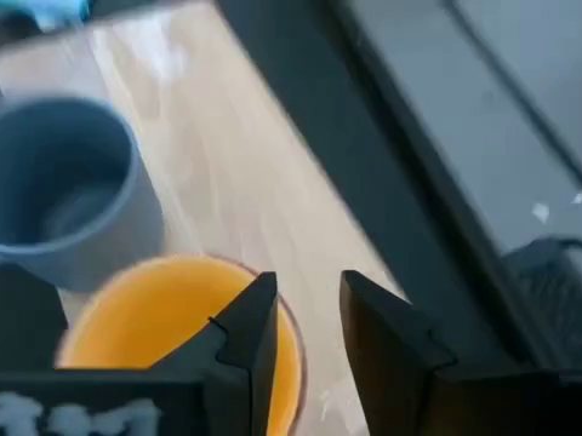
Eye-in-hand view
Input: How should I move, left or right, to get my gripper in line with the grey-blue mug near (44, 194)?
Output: Left.
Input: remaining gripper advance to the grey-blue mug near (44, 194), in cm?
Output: 13 centimetres.
